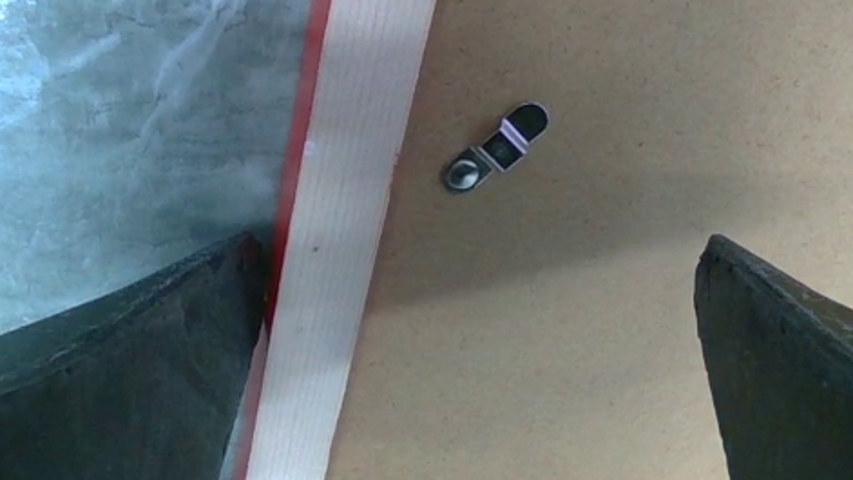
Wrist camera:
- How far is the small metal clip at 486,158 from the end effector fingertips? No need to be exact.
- 2 centimeters.
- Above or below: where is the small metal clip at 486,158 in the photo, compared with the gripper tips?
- Above.
